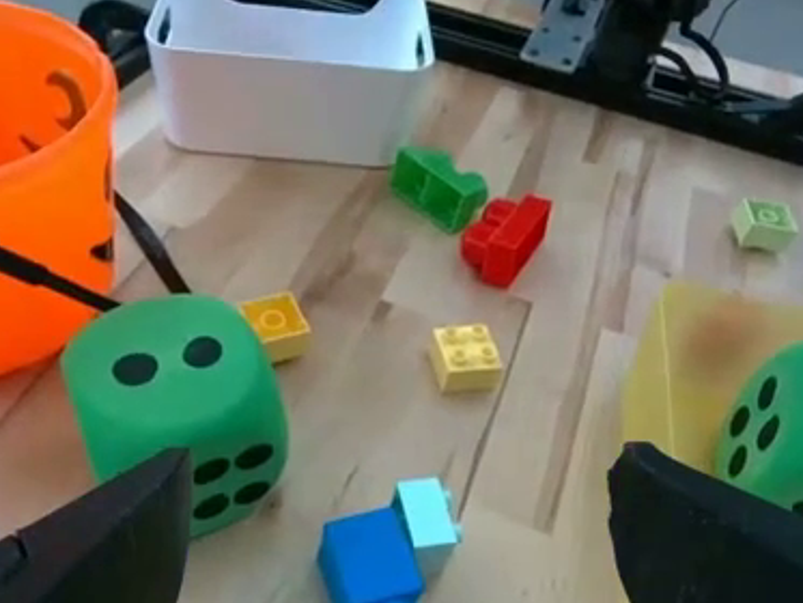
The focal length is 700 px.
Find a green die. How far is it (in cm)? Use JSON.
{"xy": [177, 414], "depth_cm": 26.3}
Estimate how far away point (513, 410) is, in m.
0.383
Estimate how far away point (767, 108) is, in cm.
57.1
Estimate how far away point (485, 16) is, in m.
0.677
